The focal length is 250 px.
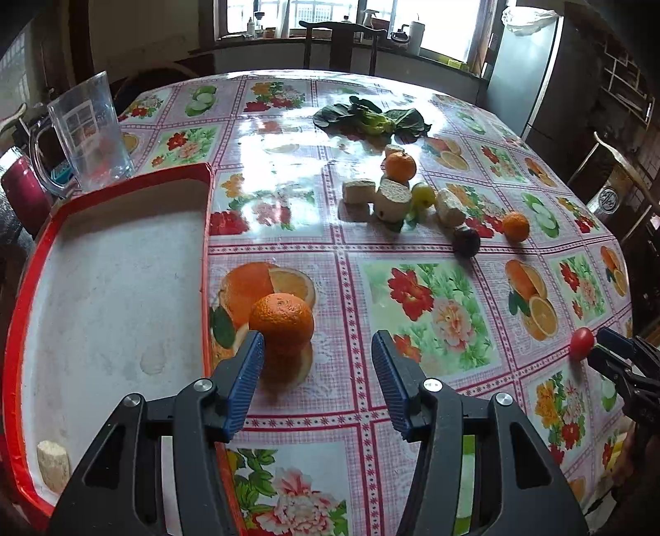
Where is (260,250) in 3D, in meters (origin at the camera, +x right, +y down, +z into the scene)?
(-0.043, -0.015, 0.188)

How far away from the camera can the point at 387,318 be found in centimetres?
16.3

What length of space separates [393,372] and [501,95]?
1841mm

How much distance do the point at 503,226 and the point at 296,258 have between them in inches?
9.12

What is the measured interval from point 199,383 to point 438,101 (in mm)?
589

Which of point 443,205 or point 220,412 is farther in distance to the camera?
point 443,205

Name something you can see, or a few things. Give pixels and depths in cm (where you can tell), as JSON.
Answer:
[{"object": "clear jug", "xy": [93, 128]}, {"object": "dark round fruit", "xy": [466, 241], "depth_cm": 19.0}, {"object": "leafy greens", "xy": [371, 120], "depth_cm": 29.4}, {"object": "red-rimmed tray", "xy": [107, 264], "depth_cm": 16.6}]

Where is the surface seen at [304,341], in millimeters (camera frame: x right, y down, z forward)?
(-7, 38, 132)

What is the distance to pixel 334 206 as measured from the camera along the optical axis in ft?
0.732

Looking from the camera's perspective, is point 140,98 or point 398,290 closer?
point 398,290

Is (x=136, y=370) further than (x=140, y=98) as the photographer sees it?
No

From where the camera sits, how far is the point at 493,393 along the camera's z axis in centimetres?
13.1

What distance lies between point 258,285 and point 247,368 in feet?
0.283

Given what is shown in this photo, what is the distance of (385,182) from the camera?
20.7 centimetres

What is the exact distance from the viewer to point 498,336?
157 millimetres

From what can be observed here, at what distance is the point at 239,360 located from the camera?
0.091 m

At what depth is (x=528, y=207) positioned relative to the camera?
0.847 ft

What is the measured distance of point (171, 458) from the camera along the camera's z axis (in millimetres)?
97
